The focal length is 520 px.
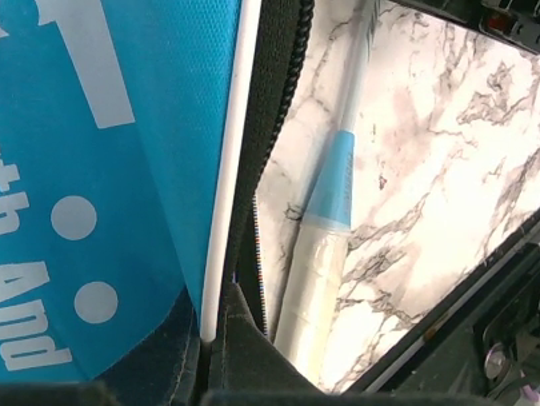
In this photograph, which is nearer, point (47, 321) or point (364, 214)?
point (47, 321)

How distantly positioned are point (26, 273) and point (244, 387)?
0.086 metres

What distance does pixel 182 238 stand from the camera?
107 millimetres

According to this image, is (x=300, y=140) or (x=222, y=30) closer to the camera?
(x=222, y=30)

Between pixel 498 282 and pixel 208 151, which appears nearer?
pixel 208 151

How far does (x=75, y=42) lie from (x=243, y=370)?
90 millimetres

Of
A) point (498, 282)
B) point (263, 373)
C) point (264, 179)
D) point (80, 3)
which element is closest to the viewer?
point (263, 373)

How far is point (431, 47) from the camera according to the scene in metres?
0.316

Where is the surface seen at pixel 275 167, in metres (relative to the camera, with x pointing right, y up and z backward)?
(0.002, 0.017, -0.251)

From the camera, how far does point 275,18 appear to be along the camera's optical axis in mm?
88

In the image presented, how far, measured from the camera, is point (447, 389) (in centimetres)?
39.4

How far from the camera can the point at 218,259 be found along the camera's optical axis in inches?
3.87

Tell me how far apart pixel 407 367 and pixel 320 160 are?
0.174 meters

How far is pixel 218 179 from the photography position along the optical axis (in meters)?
0.095

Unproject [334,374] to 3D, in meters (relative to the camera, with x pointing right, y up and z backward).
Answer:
(0.037, -0.100, -0.304)

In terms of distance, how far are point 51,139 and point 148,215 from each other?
32 mm

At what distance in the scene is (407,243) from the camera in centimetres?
33.1

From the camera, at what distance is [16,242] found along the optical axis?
0.133 m

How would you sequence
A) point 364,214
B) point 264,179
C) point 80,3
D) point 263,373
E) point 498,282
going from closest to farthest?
point 263,373 < point 80,3 < point 264,179 < point 364,214 < point 498,282

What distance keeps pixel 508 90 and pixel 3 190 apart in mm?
355

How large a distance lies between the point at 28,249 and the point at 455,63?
0.286 metres

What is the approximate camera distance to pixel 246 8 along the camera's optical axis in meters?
0.085

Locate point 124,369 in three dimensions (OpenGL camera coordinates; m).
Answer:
(-0.024, -0.027, -0.083)
